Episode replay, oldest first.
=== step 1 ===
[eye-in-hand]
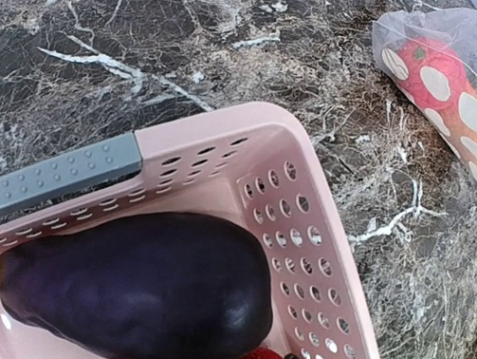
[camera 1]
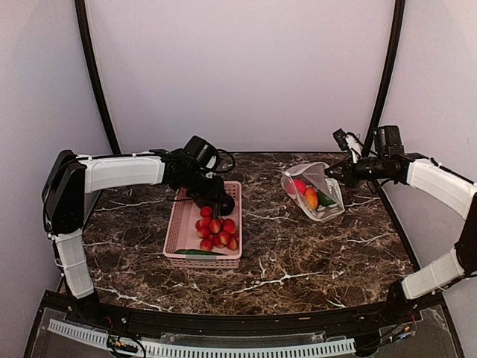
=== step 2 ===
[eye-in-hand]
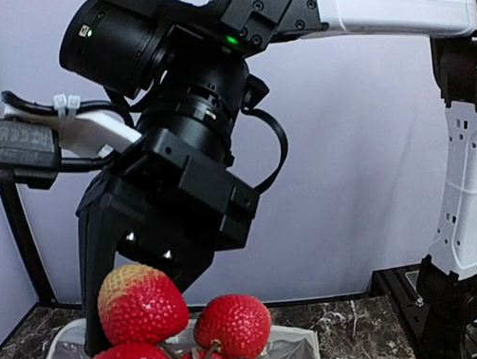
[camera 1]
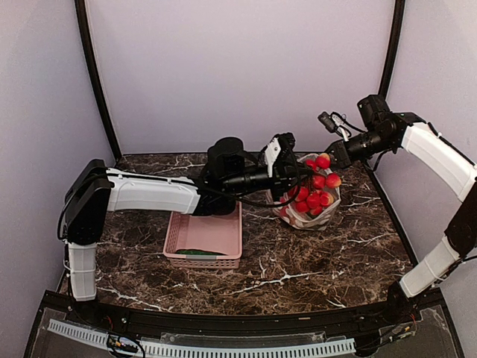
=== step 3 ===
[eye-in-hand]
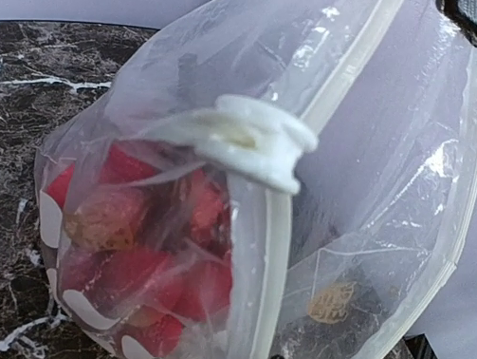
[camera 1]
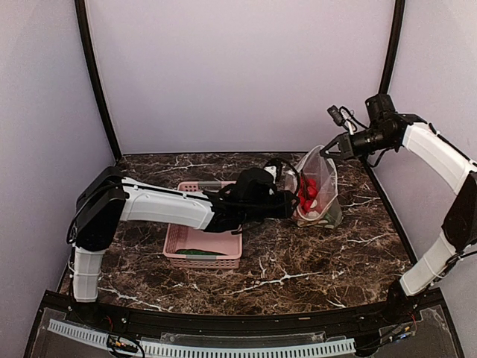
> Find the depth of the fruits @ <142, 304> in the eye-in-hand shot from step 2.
11 cm
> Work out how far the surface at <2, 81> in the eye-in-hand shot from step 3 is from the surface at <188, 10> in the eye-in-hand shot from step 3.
40 cm
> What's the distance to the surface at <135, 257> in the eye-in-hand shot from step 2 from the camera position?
16 cm
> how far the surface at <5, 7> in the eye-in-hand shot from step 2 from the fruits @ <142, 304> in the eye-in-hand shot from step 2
70 cm
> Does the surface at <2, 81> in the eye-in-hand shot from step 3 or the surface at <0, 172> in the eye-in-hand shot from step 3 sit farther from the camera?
The surface at <2, 81> in the eye-in-hand shot from step 3
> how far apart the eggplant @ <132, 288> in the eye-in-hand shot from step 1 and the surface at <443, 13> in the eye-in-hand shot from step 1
27 cm
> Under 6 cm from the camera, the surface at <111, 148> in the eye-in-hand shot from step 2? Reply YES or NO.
NO
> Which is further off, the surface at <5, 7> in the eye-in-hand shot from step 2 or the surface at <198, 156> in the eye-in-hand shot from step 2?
The surface at <5, 7> in the eye-in-hand shot from step 2
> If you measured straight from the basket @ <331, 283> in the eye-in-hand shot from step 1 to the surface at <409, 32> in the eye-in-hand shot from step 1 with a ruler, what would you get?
20 cm
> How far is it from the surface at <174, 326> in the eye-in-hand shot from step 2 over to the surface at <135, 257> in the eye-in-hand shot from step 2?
6 cm
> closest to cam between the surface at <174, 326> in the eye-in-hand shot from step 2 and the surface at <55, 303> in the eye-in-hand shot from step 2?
The surface at <174, 326> in the eye-in-hand shot from step 2
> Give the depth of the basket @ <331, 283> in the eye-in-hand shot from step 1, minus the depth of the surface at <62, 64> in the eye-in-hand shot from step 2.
-5 cm
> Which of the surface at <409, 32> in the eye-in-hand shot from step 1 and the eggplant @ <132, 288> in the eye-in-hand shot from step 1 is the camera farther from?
The surface at <409, 32> in the eye-in-hand shot from step 1
